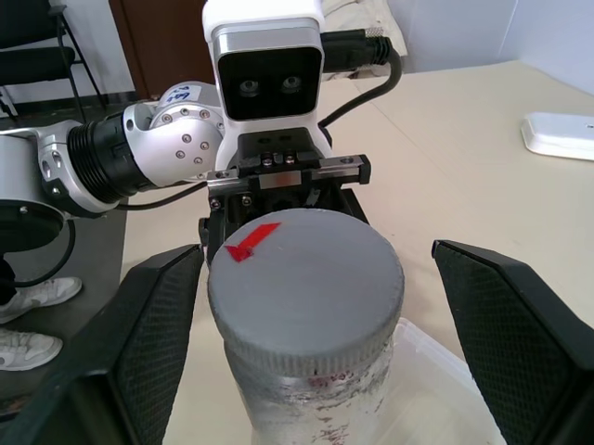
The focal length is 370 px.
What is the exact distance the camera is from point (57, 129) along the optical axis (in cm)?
24.5

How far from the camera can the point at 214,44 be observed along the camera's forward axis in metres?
0.13

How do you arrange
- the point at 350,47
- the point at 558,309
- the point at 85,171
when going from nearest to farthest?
the point at 558,309, the point at 350,47, the point at 85,171

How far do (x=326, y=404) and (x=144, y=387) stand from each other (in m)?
0.04

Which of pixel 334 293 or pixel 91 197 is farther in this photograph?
pixel 91 197

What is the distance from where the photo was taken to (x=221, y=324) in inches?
3.09

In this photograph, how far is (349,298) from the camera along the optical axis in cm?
7.9

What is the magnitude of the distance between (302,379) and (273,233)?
0.123 feet

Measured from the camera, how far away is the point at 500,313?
0.07m

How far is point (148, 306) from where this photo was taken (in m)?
0.07

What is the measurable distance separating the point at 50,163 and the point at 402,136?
0.45 meters

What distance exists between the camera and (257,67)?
139mm

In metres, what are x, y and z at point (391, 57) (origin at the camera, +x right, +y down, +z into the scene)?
(0.046, -0.075, 0.166)

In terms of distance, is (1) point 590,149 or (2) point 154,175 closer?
(2) point 154,175

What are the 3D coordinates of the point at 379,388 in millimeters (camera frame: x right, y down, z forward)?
(23, 43, 93)

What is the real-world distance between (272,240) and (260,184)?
0.07m

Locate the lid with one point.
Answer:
(306, 283)

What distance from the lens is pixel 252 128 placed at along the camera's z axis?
18.0cm
